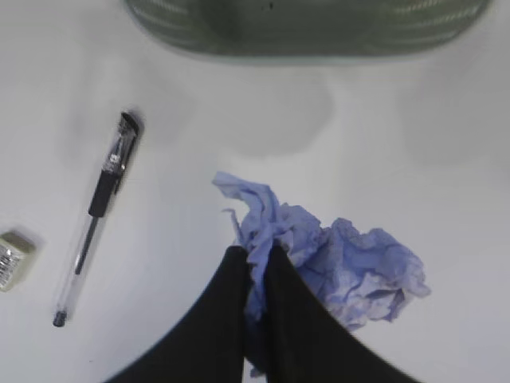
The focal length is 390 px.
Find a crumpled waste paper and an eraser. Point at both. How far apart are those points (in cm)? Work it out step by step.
Crumpled waste paper: at (343, 264), depth ≈ 11.4 cm
Eraser: at (12, 257), depth ≈ 25.8 cm
Offset in the image plane ≈ 18.7 cm
Depth offset = 25.8 − 11.4 = 14.4 cm
Distance = √(offset in the image plane² + depth offset²) = √(18.7² + 14.4²) = 23.6 cm
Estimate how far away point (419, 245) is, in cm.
25.8
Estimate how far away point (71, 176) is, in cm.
25.9
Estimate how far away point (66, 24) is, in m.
0.24
